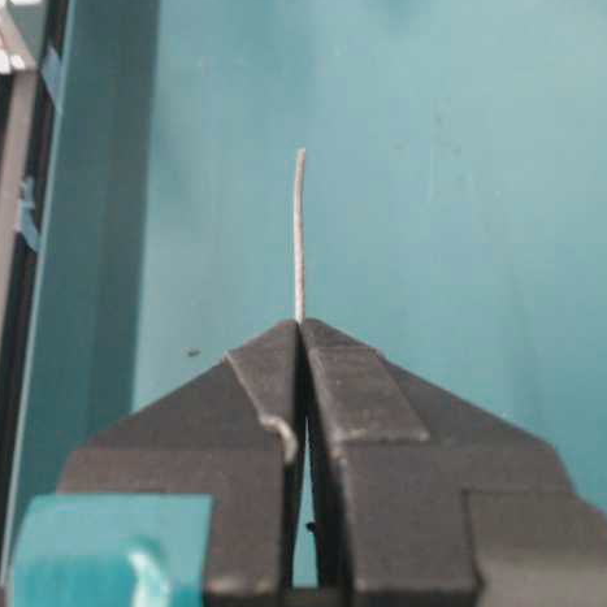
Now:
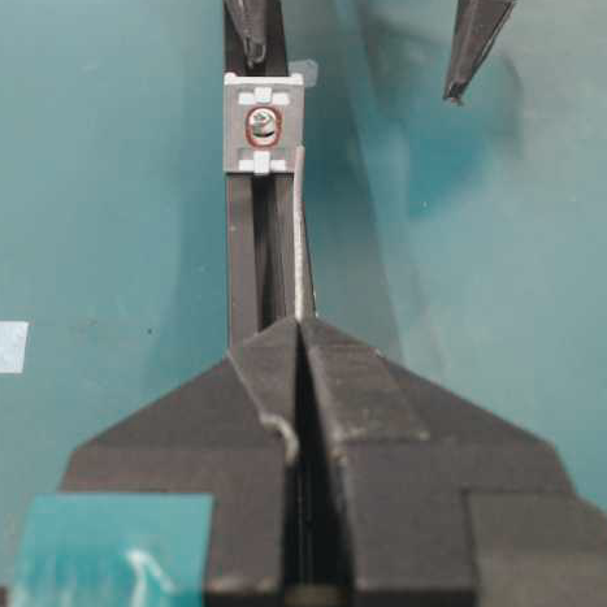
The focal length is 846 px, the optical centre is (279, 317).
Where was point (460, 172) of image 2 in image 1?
[239, 27]
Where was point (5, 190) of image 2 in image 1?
out of view
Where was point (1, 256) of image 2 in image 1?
out of view
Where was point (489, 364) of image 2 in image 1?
[212, 219]
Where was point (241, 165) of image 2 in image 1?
out of view
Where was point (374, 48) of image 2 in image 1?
out of view
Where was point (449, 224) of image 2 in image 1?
[214, 84]
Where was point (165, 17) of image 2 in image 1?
out of view
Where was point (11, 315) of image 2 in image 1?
out of view
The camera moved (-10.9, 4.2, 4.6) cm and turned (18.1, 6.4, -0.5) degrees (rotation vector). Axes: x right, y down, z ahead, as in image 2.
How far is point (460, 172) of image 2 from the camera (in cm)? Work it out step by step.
Same point in image 1: (239, 27)
Lens distortion: small
Without the rotation = (239, 27) rotated by (-18.1, -6.4, 0.5) degrees = (149, 303)
Parallax in x = 149 − 460 = -311 px
Pixels from centre = 149 − 279 = -130 px
Depth = (focal length × move right − pixels from centre × move ahead) / parallax = (846 × (-10.9) − (-130) × 4.6) / (-311) = (-9221.4 − (-598)) / (-311) = -8623.4 / (-311) = 27.7 cm
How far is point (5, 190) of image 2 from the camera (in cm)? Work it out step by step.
Same point in image 1: out of view, so can't triangulate
Estimated depth ≈ 26.3 cm
